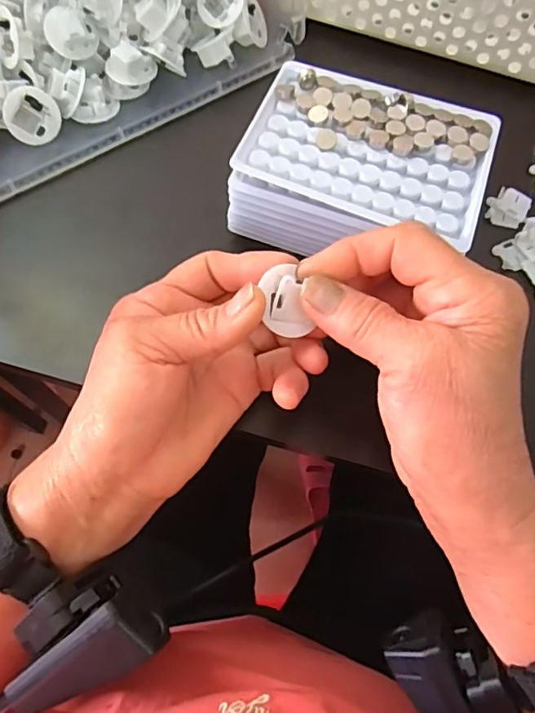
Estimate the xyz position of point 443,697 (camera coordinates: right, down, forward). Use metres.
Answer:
(0.078, 0.150, 0.234)

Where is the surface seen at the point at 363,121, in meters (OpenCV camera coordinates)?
(0.054, -0.132, 0.297)

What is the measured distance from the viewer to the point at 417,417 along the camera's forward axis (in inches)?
7.76

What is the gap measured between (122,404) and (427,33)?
333 mm

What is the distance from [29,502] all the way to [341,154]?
236mm

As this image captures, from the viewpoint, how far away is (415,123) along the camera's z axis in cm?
29.6

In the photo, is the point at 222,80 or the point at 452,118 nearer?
the point at 452,118

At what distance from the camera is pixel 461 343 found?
0.625 ft

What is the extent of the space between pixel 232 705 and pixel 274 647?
0.224ft

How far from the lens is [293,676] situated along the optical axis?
272mm

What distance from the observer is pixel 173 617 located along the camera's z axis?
0.376 meters

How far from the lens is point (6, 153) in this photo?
342 mm

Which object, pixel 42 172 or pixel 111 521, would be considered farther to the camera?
pixel 42 172

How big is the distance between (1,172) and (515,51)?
1.152 feet

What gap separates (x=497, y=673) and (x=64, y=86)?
0.397m

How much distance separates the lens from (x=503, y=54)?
36.6cm

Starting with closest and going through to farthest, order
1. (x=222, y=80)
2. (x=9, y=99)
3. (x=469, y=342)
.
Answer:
1. (x=469, y=342)
2. (x=9, y=99)
3. (x=222, y=80)

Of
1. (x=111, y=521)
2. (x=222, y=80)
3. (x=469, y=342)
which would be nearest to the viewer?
(x=469, y=342)

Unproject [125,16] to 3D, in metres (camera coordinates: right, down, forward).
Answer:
(-0.092, -0.220, 0.343)

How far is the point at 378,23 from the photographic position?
0.377m

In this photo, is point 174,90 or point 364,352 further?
point 174,90

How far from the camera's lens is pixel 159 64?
1.173ft

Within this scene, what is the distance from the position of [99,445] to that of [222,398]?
61 millimetres
